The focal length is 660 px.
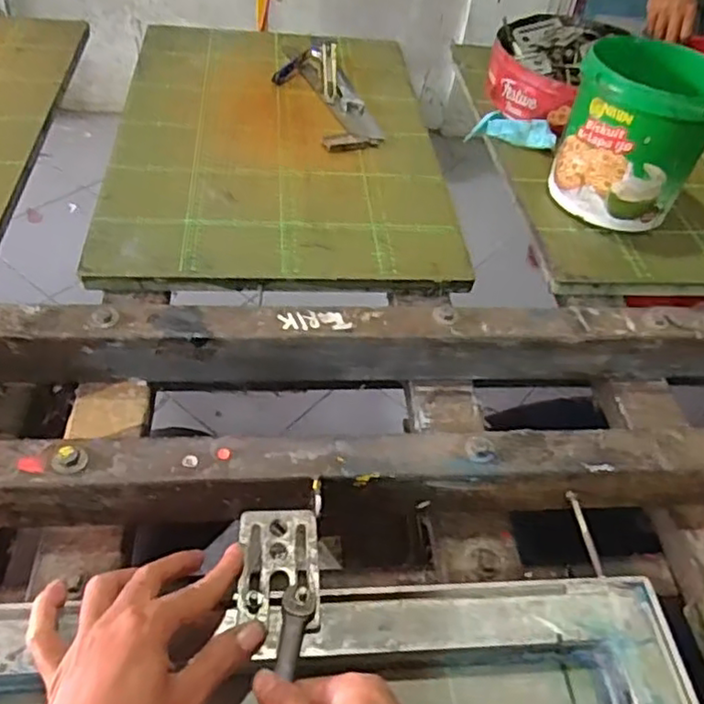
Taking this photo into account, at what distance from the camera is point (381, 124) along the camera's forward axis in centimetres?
89.8

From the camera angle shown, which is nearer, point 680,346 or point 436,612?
point 436,612

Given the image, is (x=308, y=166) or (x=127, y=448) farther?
(x=308, y=166)

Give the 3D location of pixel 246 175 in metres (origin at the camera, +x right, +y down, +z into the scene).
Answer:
(-0.125, -0.208, 0.776)

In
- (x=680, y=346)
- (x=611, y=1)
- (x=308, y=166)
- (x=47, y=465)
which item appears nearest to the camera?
(x=47, y=465)

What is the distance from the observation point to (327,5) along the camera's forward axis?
2341 millimetres

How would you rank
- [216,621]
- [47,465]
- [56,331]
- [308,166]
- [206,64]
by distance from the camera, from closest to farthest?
1. [216,621]
2. [47,465]
3. [56,331]
4. [308,166]
5. [206,64]

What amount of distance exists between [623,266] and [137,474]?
555 millimetres

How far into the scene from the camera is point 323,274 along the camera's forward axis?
26.73 inches

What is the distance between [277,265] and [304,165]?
19.0 cm

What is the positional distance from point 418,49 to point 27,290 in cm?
164.0

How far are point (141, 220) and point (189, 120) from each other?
0.219 metres

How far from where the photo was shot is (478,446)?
48.4cm

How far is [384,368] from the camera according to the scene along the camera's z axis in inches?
23.25

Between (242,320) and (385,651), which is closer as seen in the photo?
(385,651)

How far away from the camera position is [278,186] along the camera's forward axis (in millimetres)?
769

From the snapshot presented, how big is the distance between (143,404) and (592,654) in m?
0.391

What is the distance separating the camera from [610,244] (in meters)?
0.751

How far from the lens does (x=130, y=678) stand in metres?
0.322

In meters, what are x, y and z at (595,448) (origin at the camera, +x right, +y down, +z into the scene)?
(0.186, 0.074, 0.502)

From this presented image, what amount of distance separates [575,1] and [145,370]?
7.652ft

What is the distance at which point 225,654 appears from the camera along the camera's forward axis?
0.375m

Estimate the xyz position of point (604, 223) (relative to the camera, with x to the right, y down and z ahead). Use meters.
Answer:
(0.291, -0.148, 0.758)
